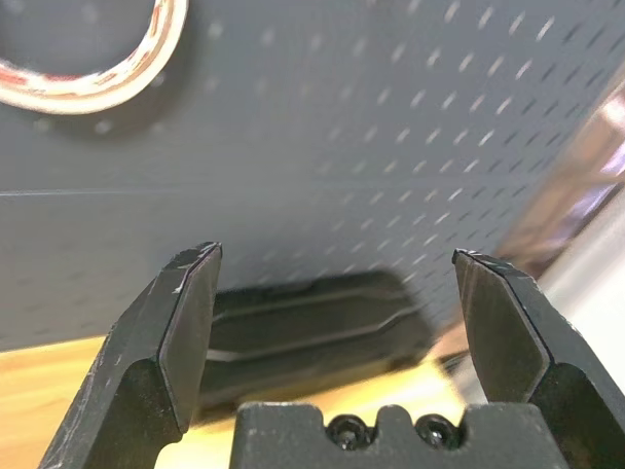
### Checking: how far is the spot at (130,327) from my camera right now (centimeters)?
It's 8.3 centimeters away.

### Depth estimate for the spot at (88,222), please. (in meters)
0.224 meters from the camera.

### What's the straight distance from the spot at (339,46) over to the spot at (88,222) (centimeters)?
My estimate is 16.8 centimeters.

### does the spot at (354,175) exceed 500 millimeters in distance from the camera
no

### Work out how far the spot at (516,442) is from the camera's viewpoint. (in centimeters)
That's 5.9 centimeters.

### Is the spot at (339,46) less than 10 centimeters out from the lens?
no

